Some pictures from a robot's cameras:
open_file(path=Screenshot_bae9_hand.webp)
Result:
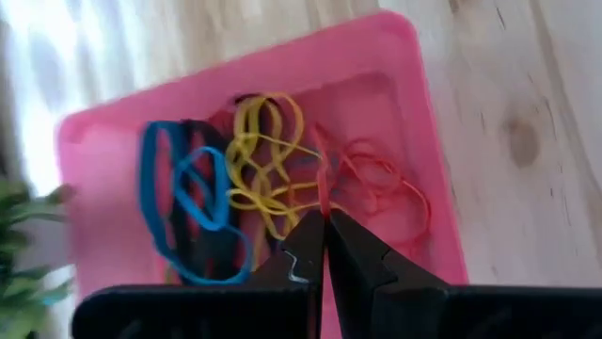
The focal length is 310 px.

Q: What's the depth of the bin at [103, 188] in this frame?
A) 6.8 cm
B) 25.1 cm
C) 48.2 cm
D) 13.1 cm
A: B) 25.1 cm
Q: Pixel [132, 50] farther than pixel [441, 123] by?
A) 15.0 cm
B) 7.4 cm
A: B) 7.4 cm
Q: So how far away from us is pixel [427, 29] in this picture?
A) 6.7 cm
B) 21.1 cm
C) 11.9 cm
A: B) 21.1 cm
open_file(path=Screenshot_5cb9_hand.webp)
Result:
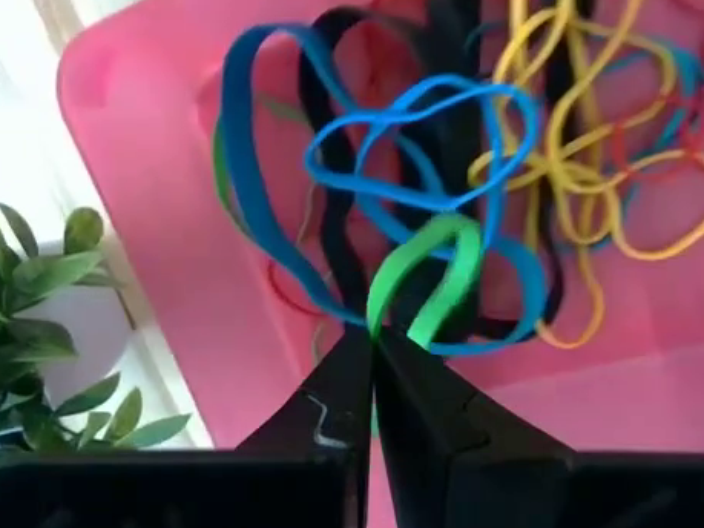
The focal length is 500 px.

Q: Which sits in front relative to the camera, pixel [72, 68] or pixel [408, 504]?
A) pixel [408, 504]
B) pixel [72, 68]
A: A) pixel [408, 504]
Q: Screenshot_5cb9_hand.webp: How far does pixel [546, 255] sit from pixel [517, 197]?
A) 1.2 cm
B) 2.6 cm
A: B) 2.6 cm
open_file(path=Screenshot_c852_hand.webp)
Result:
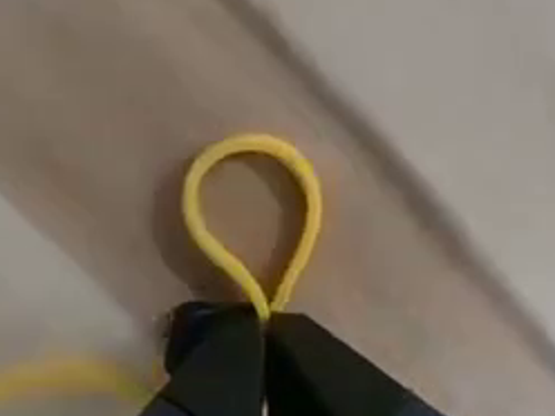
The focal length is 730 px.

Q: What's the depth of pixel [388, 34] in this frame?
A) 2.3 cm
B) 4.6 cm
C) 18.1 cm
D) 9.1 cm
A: D) 9.1 cm
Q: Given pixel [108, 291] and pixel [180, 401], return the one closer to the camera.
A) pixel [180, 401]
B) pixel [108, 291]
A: A) pixel [180, 401]
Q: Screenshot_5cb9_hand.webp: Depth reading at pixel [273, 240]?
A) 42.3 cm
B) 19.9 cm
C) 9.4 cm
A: B) 19.9 cm
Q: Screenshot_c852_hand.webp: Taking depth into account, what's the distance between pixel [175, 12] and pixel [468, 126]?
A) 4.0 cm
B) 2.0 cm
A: A) 4.0 cm
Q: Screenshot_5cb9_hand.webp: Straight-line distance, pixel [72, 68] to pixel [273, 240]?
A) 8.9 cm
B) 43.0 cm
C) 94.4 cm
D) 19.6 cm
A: A) 8.9 cm
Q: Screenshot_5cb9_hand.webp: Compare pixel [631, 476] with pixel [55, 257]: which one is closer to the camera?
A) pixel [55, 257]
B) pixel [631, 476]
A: B) pixel [631, 476]
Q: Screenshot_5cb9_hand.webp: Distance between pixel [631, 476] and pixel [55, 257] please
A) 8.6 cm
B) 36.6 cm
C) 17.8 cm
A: C) 17.8 cm
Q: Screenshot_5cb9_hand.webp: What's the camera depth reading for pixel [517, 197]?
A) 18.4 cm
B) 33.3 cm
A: A) 18.4 cm
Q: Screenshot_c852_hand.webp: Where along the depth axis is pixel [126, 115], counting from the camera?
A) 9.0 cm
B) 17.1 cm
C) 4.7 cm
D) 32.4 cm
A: A) 9.0 cm
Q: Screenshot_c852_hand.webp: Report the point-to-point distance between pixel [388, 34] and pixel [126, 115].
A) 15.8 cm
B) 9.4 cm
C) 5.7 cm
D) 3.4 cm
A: D) 3.4 cm
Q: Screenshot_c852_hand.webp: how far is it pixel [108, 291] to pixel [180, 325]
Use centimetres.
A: 1.1 cm
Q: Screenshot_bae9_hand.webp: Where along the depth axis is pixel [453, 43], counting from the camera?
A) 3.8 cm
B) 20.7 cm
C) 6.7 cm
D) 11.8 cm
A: B) 20.7 cm
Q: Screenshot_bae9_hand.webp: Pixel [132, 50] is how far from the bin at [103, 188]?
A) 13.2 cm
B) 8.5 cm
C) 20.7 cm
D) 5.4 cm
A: A) 13.2 cm
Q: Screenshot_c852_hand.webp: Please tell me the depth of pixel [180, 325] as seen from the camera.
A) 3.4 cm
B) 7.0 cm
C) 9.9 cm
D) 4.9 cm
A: C) 9.9 cm
